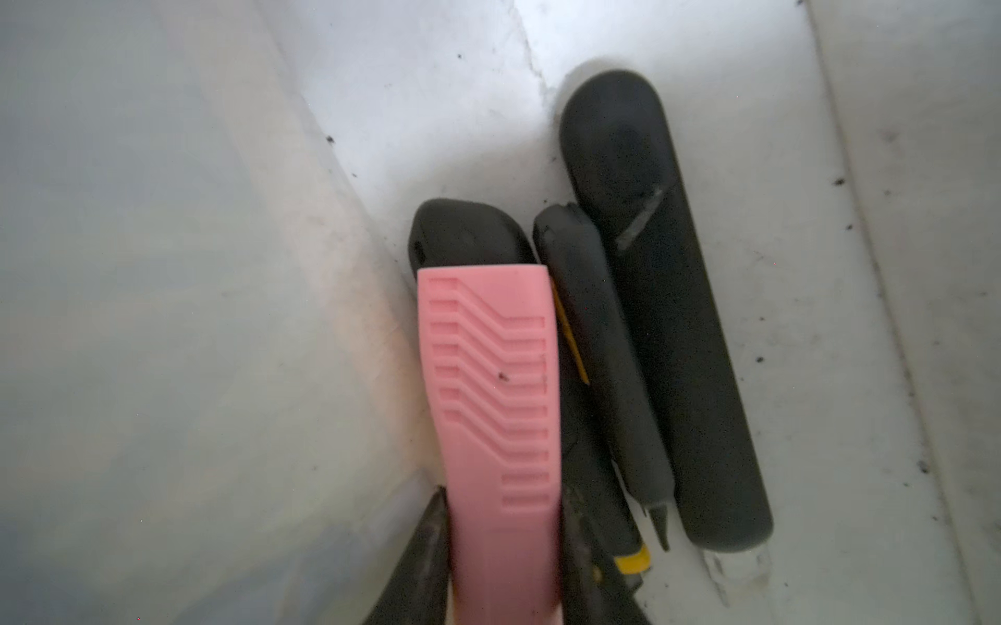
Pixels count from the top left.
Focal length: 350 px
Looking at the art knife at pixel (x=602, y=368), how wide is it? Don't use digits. sixteen millimetres
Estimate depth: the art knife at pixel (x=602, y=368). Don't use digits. one hundred seven millimetres
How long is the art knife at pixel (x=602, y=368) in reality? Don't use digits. one hundred five millimetres
